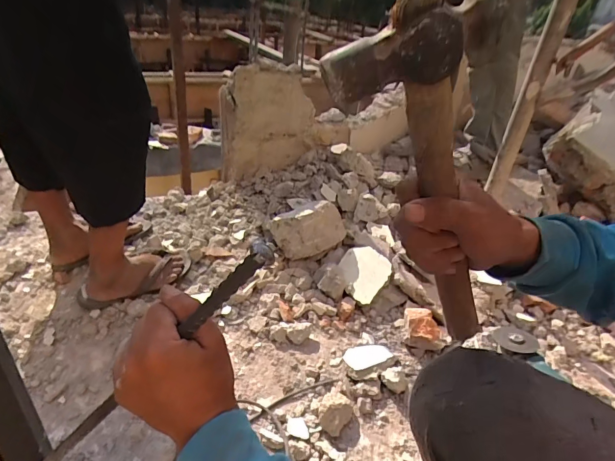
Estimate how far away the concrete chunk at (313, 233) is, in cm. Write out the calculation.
Edge pixels: (276, 244), (341, 217)
Actual span ≈ 19.1 cm
Span in the image = sqrt((341 - 276)^2 + (244 - 217)^2) = 70 px
Focal length ≈ 390 px
Distance from the camera = focal length * actual span / span in the image = 390 * 19.1 / 70 = 106.4 cm
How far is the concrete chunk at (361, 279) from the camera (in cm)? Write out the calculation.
Edge pixels: (378, 252), (346, 292)
Actual span ≈ 13.2 cm
Span in the image = sqrt((378 - 346)^2 + (292 - 252)^2) = 51 px
Distance from the camera = focal length * actual span / span in the image = 390 * 13.2 / 51 = 100.9 cm
